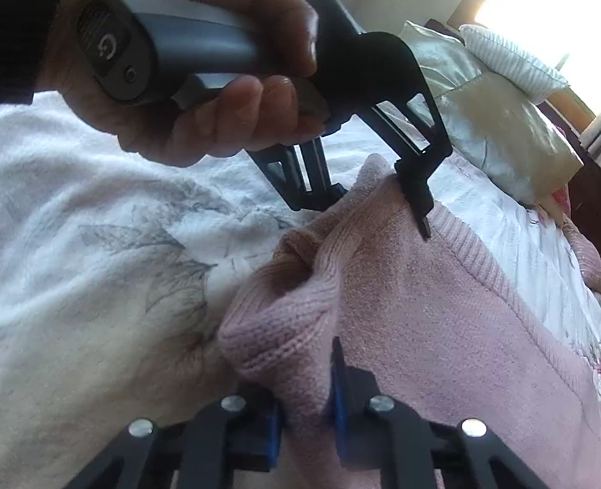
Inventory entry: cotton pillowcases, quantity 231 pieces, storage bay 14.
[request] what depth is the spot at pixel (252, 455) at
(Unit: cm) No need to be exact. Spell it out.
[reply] six centimetres
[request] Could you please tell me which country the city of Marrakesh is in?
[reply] Marrakesh is in Morocco.
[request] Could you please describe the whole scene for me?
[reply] A hand holds a black gripping tool that is pinching a soft knitted item, while another pair of dark gripper jaws reaches in from the bottom of the view. The fabric lies on light bedding with a faint leaf pattern. Pillows and a bright area can be seen in the upper right.
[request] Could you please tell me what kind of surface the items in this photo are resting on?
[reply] They are resting on a bed covered with a pale, wrinkled sheet or bedspread.
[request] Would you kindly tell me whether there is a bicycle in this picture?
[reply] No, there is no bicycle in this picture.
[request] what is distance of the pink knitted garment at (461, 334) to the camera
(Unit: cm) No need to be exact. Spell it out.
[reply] eighteen centimetres
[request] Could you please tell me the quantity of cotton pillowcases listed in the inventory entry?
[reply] 231 pieces
